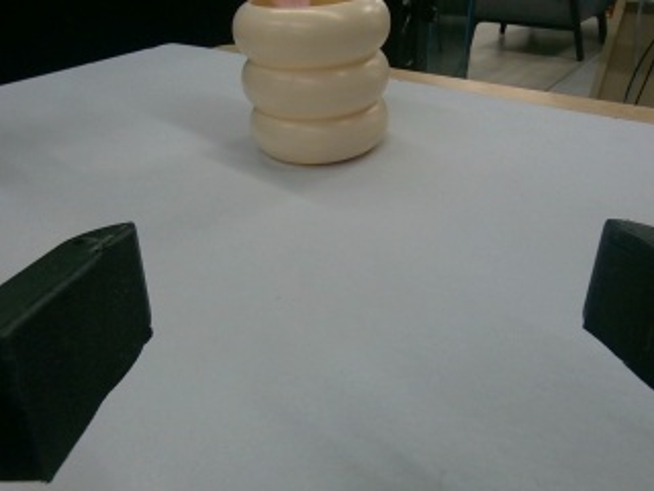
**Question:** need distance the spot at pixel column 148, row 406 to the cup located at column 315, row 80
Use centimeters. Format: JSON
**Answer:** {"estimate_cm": 20.5}

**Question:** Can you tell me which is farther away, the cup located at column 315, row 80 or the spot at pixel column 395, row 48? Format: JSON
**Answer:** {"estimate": "spot at pixel column 395, row 48"}

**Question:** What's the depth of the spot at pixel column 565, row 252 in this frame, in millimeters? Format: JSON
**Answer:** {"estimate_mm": 217}

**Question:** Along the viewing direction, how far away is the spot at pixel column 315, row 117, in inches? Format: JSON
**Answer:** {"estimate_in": 11.4}

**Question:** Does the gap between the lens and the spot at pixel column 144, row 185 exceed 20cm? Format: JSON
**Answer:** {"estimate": true}

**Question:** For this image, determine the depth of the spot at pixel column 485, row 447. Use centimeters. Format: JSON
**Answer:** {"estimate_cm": 14.2}

